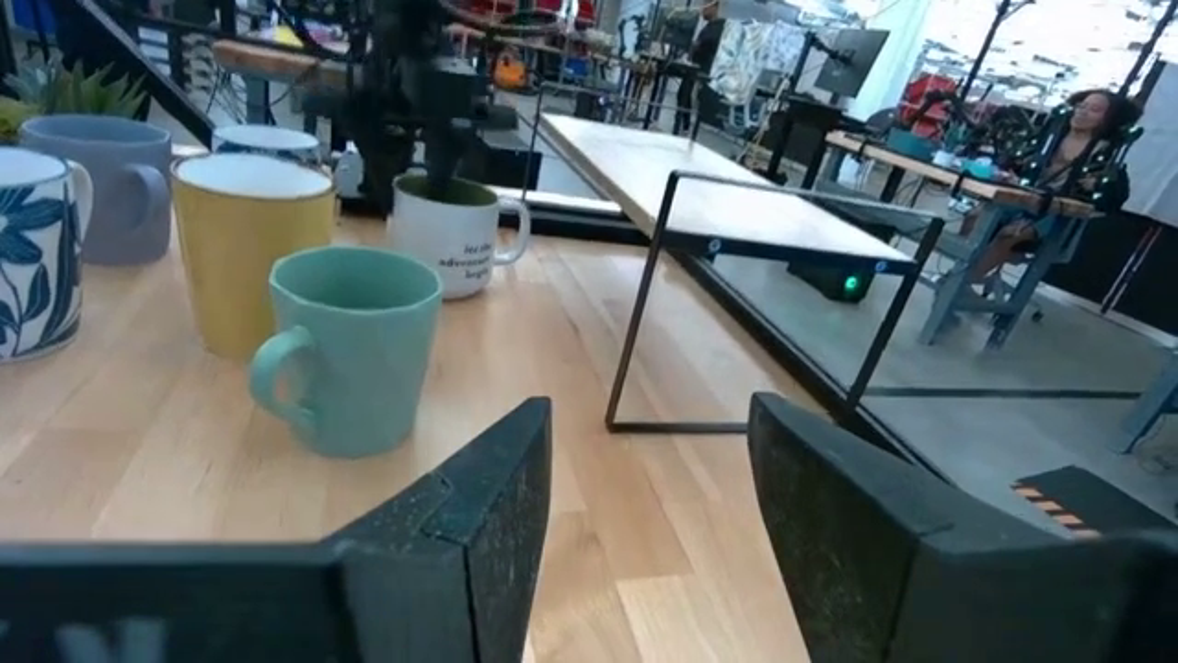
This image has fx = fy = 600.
Which side of the blue-floral mug at pixel column 46, row 186, right or left from the camera's view, can a gripper come in from sideways with no risk of bumping the green mug at pixel column 358, row 295? left
Seen from the camera, does reaching the blue-floral mug at pixel column 46, row 186 from its left put the hand between the green mug at pixel column 358, row 295 and the blue-floral mug at pixel column 46, row 186? no
